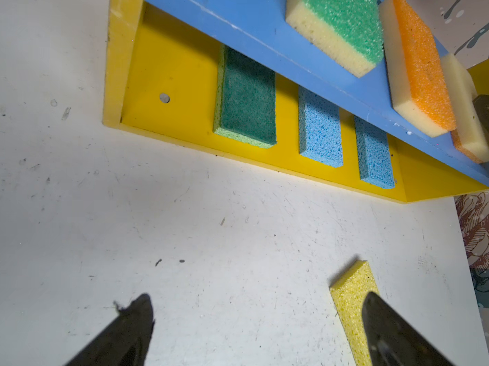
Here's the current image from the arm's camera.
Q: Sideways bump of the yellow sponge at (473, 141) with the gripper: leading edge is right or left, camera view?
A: right
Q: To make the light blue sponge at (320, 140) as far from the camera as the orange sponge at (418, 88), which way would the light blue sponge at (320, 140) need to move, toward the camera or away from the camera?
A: toward the camera
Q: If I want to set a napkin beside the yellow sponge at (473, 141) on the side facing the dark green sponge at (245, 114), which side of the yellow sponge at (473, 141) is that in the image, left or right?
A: left
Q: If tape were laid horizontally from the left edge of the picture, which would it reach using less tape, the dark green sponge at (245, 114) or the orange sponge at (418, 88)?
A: the dark green sponge
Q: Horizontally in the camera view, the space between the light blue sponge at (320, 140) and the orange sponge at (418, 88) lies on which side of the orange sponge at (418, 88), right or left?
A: left
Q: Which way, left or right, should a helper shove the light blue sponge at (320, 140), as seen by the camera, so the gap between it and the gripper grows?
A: right
